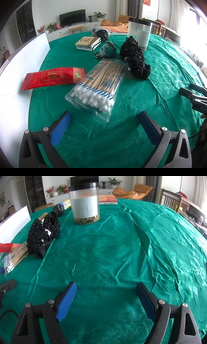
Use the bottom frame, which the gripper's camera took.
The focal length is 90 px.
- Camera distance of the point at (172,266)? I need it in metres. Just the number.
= 0.131
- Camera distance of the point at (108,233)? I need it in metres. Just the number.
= 0.200
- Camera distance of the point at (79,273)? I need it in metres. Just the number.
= 0.132
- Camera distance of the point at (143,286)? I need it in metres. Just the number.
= 0.094
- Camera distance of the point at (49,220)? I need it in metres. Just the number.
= 0.171
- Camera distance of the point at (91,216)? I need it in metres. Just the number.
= 0.222
